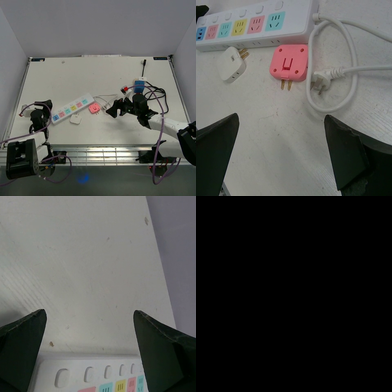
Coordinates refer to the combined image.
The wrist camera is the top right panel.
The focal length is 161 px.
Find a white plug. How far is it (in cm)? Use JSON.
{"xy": [232, 65], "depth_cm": 31.6}
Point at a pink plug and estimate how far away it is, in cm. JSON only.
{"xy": [289, 62], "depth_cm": 25.0}
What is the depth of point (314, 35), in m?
0.248
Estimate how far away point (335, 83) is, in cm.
22.8
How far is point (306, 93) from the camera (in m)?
0.232
